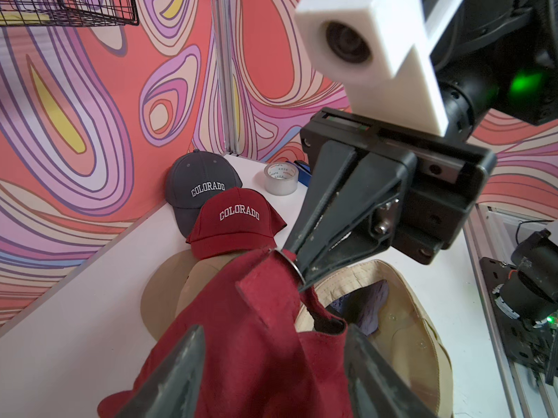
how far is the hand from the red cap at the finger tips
About 353 millimetres.
